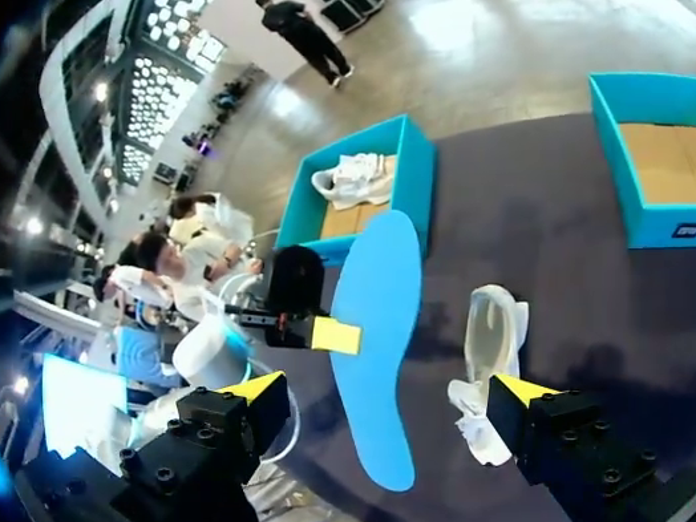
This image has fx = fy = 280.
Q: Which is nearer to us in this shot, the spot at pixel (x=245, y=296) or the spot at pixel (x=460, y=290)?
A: The spot at pixel (x=245, y=296).
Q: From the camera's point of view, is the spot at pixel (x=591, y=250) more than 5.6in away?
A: yes
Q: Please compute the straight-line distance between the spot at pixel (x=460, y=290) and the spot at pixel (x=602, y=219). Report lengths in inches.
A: It comes to 12.1in.
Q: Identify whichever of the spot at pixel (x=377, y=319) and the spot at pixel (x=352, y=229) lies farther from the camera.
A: The spot at pixel (x=352, y=229) is further away.
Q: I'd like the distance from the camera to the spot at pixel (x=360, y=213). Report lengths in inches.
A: That's 29.4in.
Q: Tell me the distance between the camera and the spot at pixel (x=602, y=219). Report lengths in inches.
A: It's 13.0in away.
